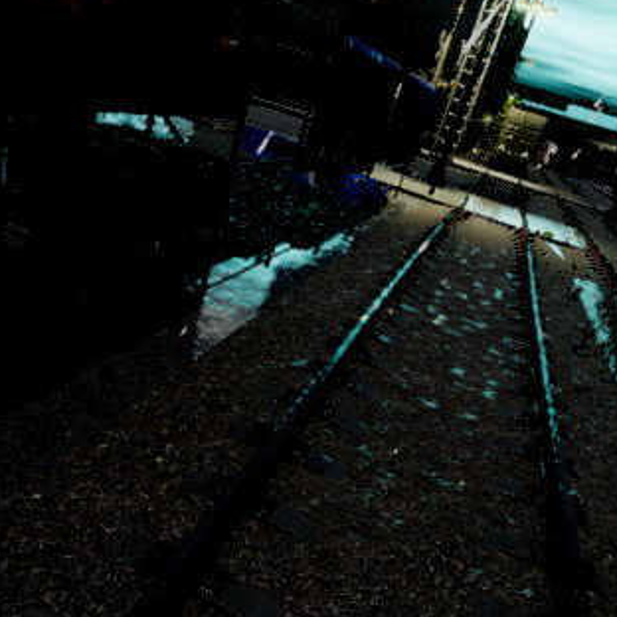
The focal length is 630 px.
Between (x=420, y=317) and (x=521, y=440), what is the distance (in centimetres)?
294

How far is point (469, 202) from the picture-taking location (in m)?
23.0

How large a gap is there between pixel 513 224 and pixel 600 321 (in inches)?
372

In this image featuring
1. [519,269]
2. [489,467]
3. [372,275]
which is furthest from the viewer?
[519,269]

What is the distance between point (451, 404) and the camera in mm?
6197

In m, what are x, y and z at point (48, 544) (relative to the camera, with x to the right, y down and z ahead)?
(-1.35, 1.23, 3.16)

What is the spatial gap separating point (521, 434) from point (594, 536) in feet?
4.77

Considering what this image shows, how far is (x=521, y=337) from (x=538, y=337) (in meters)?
0.55

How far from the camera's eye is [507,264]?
45.7 feet

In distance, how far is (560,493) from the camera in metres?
4.69

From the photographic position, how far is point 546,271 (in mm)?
14485

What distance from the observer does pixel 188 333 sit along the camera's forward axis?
20.9 ft

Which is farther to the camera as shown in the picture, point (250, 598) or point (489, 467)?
point (489, 467)

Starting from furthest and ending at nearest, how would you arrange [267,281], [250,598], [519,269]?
1. [519,269]
2. [267,281]
3. [250,598]

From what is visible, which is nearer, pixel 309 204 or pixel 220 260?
pixel 220 260

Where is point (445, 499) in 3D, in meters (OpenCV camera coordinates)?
(1.01, 1.41, 4.57)

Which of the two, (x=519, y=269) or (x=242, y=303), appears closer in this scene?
(x=242, y=303)

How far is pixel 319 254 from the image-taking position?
10.8 m

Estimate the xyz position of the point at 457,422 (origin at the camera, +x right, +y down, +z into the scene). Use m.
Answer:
(1.39, 1.07, 5.86)

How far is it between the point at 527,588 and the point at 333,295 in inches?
201

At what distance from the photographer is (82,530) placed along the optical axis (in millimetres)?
3299

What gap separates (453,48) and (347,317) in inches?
2796

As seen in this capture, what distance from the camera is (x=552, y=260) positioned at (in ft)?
54.9
